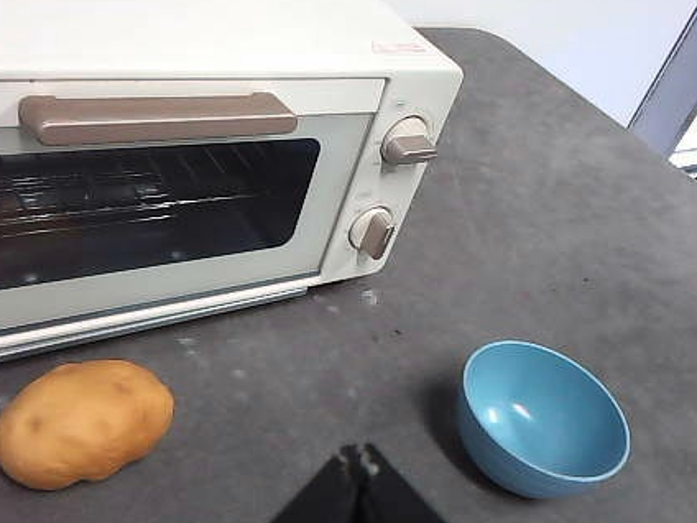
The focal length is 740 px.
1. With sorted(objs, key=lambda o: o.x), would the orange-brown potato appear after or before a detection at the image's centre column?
before
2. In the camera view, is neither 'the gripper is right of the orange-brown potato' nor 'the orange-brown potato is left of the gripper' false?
yes
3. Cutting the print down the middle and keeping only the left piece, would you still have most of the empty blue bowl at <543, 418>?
no
